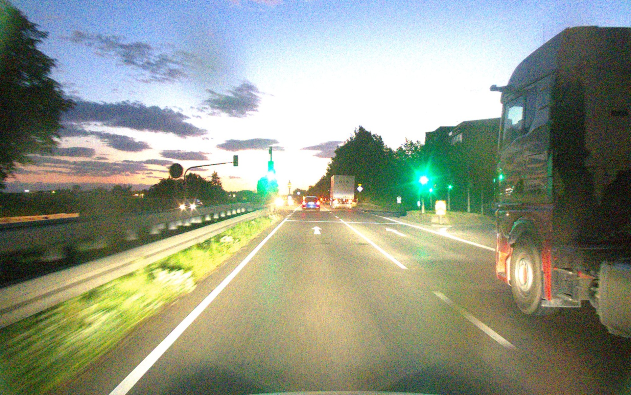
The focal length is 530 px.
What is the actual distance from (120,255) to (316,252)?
7291 millimetres

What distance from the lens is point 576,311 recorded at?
19.8 feet

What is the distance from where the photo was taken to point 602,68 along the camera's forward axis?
19.4 ft

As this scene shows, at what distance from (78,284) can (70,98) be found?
27.0m

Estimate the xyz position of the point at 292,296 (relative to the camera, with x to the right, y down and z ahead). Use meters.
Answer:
(-0.44, 1.50, 8.17)

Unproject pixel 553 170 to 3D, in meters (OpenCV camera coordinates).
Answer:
(2.91, -0.29, 6.64)

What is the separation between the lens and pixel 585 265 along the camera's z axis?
19.0 feet

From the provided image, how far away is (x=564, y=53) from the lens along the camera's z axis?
21.5 ft

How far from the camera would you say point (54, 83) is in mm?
29833

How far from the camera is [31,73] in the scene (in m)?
28.5

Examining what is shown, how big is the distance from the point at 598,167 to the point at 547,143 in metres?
1.04

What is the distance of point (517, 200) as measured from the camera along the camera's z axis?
312 inches

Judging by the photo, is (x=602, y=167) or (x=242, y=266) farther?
(x=242, y=266)

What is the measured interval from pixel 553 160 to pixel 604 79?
118cm

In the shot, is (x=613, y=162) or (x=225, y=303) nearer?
(x=613, y=162)

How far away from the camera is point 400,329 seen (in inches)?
246

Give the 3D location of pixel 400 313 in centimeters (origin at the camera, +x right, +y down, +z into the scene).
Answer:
(106, 150, 699)

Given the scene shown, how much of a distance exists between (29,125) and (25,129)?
0.88 metres

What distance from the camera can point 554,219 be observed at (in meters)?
6.58

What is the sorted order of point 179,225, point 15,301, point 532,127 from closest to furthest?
1. point 15,301
2. point 532,127
3. point 179,225

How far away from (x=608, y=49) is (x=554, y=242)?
7.26ft

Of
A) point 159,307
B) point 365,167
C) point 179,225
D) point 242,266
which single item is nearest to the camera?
point 159,307

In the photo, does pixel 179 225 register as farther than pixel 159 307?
Yes
